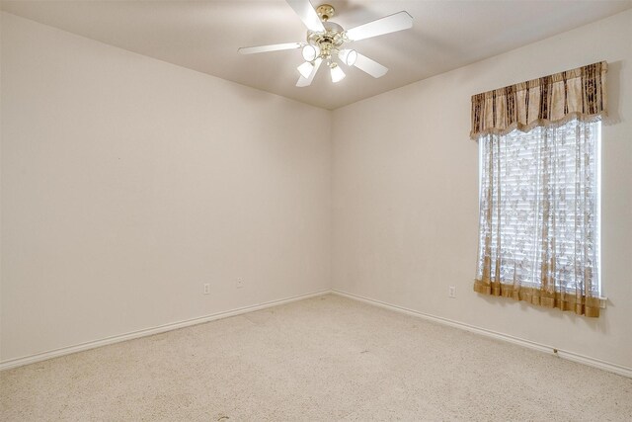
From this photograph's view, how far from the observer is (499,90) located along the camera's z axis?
291cm

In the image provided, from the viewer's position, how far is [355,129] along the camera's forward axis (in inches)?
169

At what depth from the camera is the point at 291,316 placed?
3557 mm

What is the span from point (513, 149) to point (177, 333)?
348 centimetres

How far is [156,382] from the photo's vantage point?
2170 mm

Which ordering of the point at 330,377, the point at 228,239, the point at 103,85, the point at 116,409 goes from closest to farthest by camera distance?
the point at 116,409, the point at 330,377, the point at 103,85, the point at 228,239

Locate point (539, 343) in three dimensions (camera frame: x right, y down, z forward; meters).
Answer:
(1.87, 1.11, 2.71)

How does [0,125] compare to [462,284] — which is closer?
[0,125]

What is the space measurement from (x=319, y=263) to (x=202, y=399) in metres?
2.66

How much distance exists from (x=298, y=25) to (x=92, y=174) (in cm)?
209

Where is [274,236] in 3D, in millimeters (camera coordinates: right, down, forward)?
(-516, 315, 3980)

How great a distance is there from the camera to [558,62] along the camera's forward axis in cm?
260

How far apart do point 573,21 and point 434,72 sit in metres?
1.15

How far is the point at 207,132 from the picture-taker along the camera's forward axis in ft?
11.2

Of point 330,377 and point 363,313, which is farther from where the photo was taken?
point 363,313

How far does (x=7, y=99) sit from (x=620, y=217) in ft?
14.9

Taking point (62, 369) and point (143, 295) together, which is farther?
point (143, 295)

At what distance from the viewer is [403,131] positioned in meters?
3.73

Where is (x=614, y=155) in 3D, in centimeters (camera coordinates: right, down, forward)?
(216, -40, 235)

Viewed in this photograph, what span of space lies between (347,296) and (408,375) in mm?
2084

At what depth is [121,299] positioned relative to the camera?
2883mm

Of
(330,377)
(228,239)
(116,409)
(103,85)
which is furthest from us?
(228,239)

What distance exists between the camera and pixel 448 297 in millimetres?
3320
